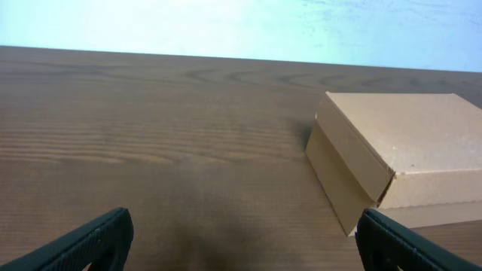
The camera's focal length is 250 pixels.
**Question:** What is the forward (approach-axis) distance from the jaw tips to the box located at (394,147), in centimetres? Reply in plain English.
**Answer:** The fingertips would come level with the box located at (394,147) after a forward move of 12.2 cm.

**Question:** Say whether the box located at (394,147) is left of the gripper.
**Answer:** no

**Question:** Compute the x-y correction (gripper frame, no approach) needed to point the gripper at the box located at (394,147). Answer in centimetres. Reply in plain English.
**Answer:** To line the gripper up with the box located at (394,147) in its own frame, it should move 13.7 cm to the right and 3.4 cm down.

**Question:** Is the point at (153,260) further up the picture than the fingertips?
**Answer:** No.

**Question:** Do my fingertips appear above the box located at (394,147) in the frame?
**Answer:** No.

